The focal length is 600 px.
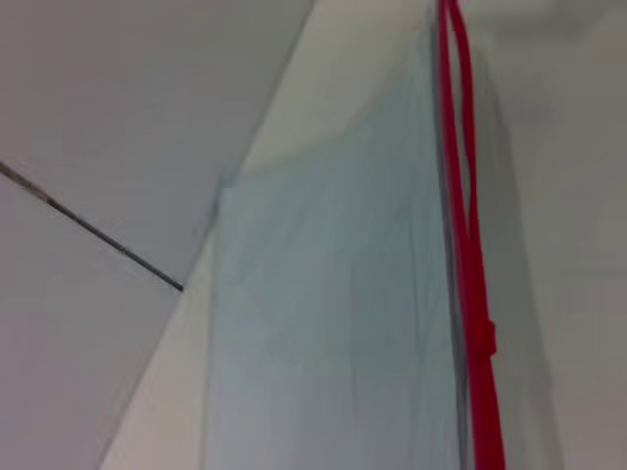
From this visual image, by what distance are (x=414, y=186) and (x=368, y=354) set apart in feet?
0.348

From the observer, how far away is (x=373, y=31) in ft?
1.479

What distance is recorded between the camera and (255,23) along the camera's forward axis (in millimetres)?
453

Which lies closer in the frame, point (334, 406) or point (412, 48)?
point (334, 406)

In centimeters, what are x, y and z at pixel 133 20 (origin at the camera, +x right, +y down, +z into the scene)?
(-10.6, -13.3, 36.8)

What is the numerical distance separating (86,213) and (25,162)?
0.047 m

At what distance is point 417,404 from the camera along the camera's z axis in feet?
0.960

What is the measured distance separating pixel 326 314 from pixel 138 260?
13.2 centimetres

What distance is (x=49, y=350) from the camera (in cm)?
34.6

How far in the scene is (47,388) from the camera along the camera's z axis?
347mm

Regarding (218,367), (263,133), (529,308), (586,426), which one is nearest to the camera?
(586,426)

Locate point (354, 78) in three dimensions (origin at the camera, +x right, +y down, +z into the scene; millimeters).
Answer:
(34, -116, 436)

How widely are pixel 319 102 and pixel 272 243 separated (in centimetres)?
11.9

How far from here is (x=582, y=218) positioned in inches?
11.68

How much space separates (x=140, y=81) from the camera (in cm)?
37.6

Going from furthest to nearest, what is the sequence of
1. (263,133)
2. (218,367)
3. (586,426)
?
(263,133) → (218,367) → (586,426)

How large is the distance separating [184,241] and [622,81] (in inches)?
11.23

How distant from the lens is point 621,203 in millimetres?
291

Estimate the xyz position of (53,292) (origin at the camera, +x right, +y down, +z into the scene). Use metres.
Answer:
(-0.145, 0.031, 0.344)

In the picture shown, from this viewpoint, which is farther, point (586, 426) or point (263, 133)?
point (263, 133)

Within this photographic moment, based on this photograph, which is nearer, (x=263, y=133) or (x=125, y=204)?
(x=125, y=204)

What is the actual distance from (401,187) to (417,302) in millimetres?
79

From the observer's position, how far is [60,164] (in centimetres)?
34.0
